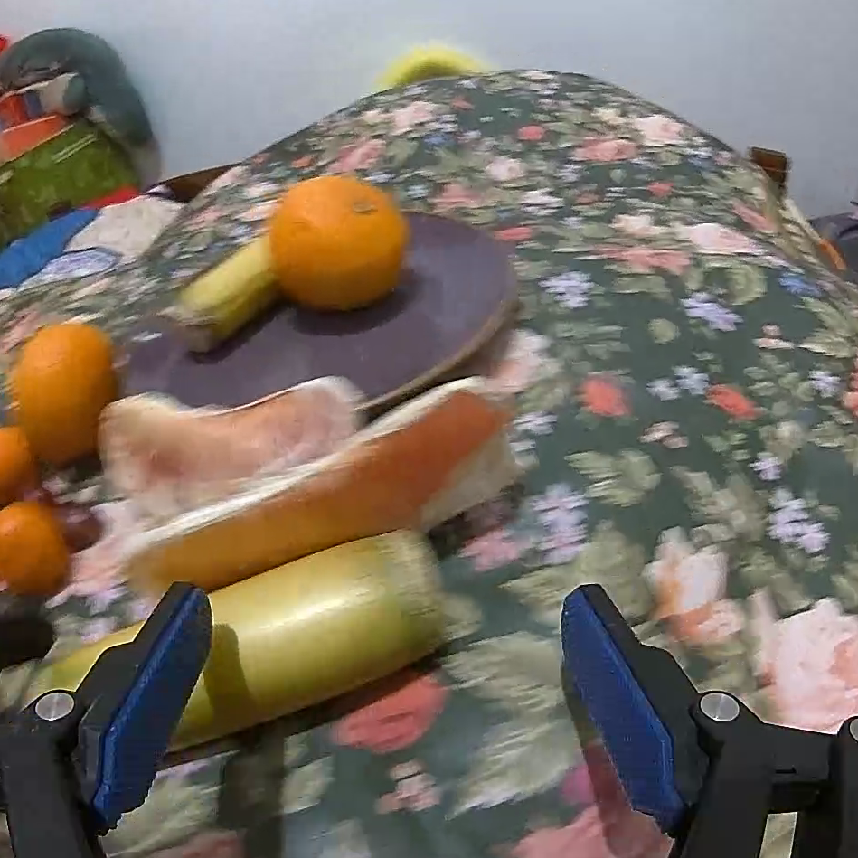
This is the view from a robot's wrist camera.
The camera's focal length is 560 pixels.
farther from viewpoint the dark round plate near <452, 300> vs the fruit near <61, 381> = the dark round plate
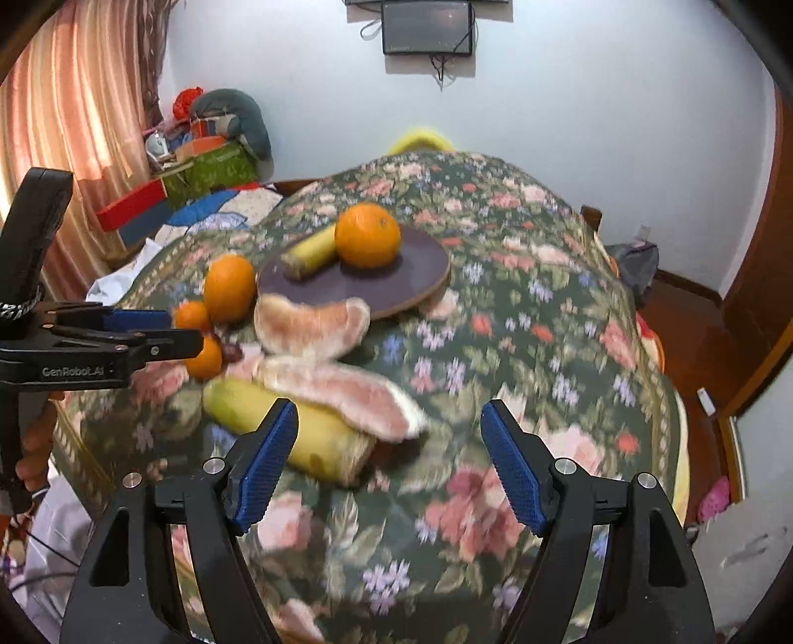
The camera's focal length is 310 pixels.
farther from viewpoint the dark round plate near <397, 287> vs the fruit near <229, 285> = the dark round plate
